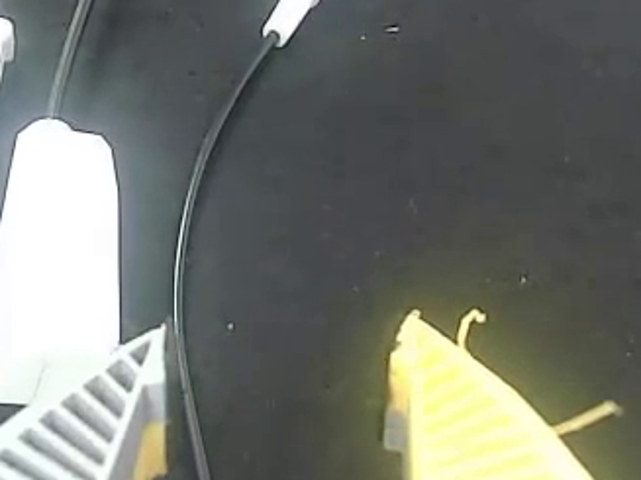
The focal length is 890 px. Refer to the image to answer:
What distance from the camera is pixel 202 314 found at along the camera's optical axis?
0.653 ft

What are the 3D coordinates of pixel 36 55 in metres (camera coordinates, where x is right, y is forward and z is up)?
(-0.070, 0.213, 0.045)

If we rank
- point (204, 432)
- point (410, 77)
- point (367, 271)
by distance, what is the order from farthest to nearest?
point (410, 77) > point (367, 271) > point (204, 432)

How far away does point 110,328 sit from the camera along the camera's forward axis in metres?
0.162

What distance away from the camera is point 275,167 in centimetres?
22.4

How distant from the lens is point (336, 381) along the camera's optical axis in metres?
0.203

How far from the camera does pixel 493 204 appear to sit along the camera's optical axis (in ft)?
0.794

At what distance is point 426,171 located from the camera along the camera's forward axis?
23.9cm

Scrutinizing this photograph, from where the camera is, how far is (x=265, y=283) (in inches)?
8.19

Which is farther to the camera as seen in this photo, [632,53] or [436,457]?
[632,53]

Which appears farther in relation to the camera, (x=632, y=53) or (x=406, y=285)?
(x=632, y=53)

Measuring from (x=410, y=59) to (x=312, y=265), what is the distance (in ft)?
0.254

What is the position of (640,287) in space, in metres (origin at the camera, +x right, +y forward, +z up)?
(0.085, 0.246, -0.012)

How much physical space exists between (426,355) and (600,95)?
0.583ft

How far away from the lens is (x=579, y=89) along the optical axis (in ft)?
0.902

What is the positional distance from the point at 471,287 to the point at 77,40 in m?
0.116

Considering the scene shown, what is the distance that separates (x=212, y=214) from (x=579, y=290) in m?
0.098

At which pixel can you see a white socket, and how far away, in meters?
[53, 261], 0.163 meters

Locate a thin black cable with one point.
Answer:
(179,281)
